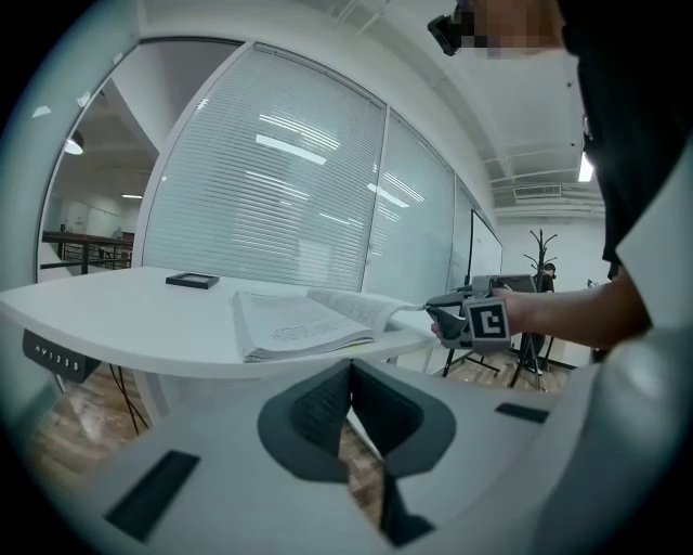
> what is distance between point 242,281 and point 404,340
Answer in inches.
23.4 inches
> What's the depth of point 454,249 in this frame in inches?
61.1 inches
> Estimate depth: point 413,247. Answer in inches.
46.2 inches
